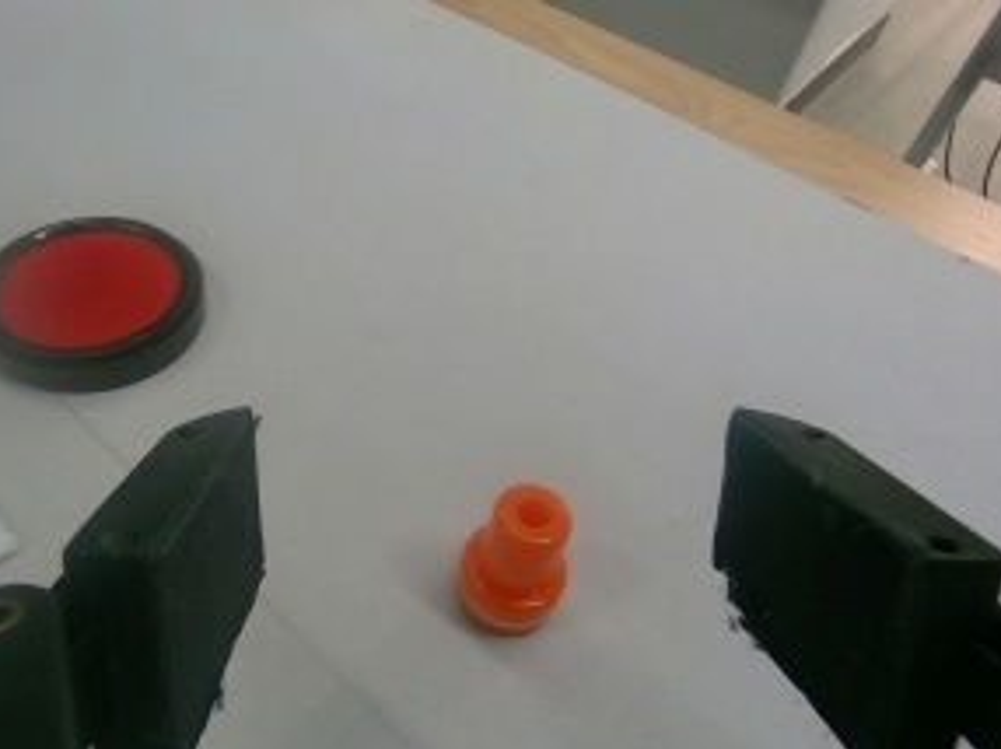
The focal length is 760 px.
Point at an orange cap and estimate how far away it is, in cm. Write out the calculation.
Location: (512, 568)
Opposite edges: (464, 555), (566, 561)
Apparent size = sqrt((566 - 464)**2 + (561 - 555)**2) = 102 px
Physical size ~ 2.5 cm
Depth = focal length * physical size / apparent size = 760 * 2.5 / 102 = 18.6 cm
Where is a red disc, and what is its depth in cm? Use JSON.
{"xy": [92, 285], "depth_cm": 23.7}
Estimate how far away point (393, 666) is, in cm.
18.0
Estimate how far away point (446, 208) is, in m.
0.300
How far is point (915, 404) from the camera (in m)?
0.253
